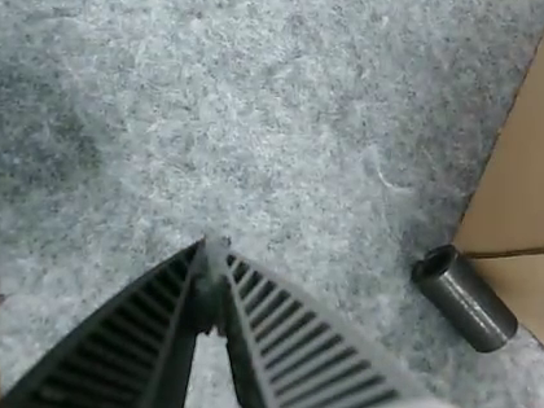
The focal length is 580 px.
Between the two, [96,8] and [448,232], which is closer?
[96,8]

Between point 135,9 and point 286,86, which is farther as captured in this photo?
point 286,86

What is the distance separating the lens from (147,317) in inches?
4.13

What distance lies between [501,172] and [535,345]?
65 millimetres

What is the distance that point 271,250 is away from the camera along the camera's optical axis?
0.582ft

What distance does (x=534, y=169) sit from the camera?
0.201 meters

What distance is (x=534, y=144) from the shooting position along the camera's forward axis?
21.0cm

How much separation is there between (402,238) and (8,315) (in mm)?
125

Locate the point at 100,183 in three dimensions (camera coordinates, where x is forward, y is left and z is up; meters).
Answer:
(0.156, 0.046, 0.006)

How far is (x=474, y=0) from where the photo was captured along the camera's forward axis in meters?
0.242

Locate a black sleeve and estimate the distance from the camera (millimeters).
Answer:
[464, 299], 193 millimeters

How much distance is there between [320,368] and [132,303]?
0.037 m

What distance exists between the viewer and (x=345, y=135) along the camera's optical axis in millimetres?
198

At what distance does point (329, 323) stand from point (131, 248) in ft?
0.244

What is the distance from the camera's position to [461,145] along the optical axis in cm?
22.3

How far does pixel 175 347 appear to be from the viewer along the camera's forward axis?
10.3 centimetres

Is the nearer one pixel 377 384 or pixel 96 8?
pixel 377 384

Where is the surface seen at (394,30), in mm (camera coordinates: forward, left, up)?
(218, -46, 65)
